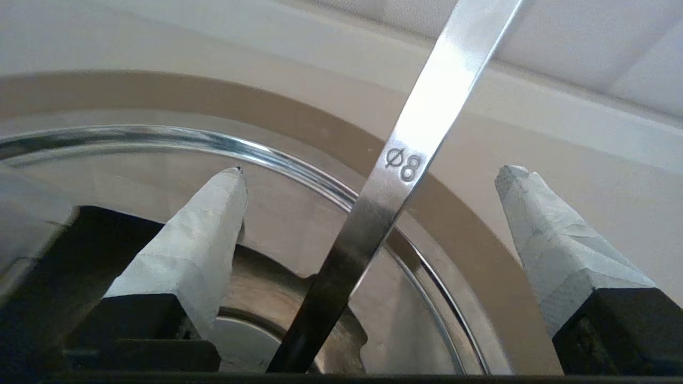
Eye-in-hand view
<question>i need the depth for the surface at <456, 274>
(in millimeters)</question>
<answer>~166 mm.</answer>
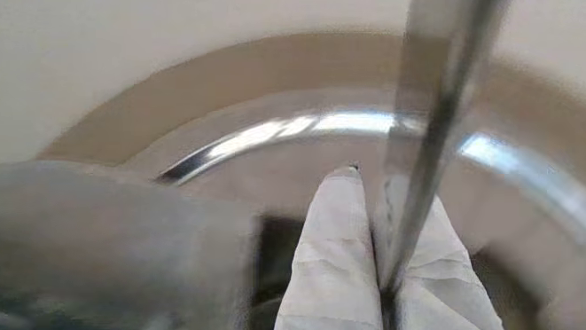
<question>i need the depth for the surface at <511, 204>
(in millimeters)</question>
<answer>~244 mm.</answer>
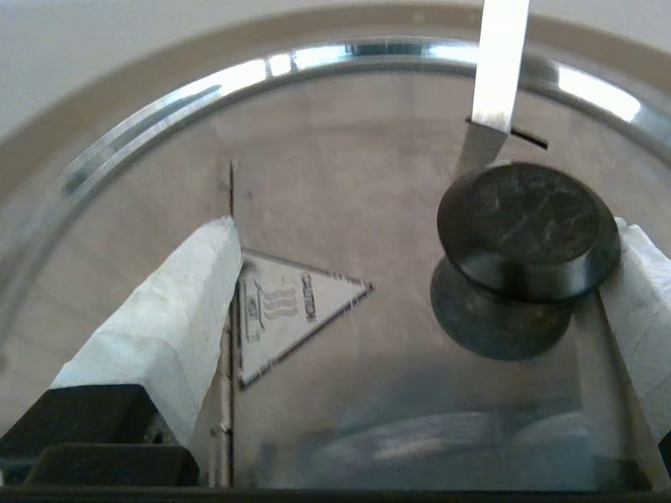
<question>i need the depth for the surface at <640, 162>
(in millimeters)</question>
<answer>~158 mm.</answer>
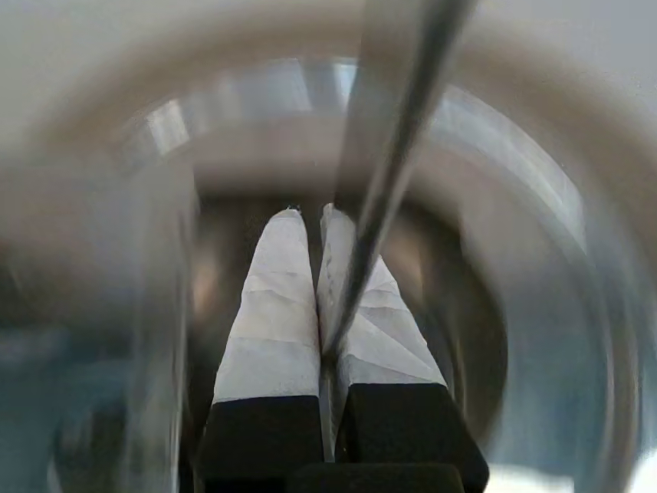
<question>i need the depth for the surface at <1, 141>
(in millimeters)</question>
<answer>~241 mm.</answer>
